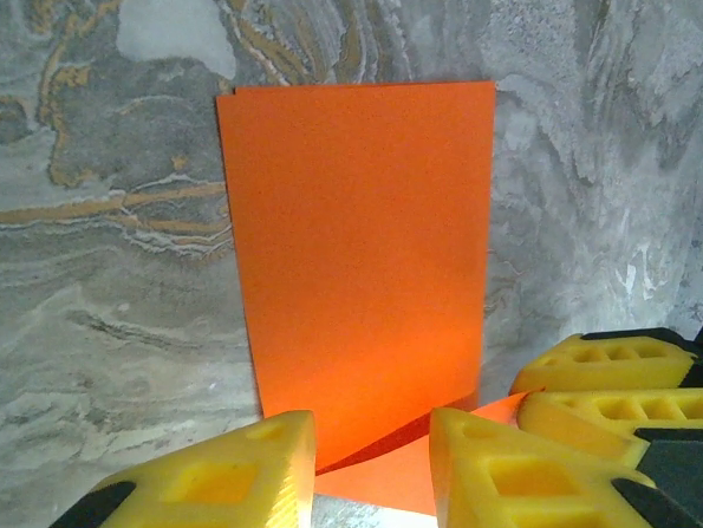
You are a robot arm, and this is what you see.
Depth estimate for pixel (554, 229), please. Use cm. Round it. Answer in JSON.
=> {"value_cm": 22}
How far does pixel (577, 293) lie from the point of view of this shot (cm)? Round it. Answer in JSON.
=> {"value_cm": 27}
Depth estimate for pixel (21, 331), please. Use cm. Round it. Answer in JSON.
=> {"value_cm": 8}
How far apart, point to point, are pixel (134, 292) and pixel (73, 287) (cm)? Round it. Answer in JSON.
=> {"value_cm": 1}
